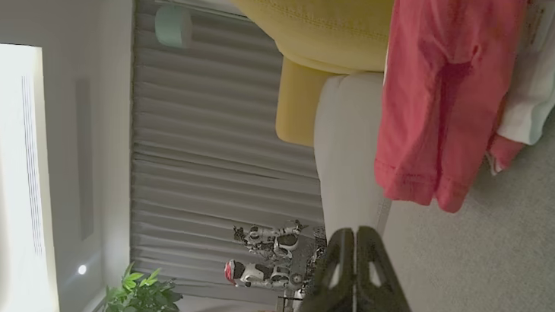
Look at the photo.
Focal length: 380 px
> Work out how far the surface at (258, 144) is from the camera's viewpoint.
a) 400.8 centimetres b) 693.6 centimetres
a) 400.8 centimetres
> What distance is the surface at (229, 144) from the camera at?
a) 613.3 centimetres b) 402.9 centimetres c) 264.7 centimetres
b) 402.9 centimetres
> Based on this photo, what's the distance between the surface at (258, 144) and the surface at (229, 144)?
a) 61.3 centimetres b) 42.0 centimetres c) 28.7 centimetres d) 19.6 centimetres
c) 28.7 centimetres
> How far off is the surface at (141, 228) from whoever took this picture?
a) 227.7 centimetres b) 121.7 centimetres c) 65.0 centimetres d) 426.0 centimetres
d) 426.0 centimetres
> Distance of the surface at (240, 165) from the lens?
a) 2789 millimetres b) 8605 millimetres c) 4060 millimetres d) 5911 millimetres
c) 4060 millimetres
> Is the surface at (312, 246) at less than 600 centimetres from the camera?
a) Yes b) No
a) Yes
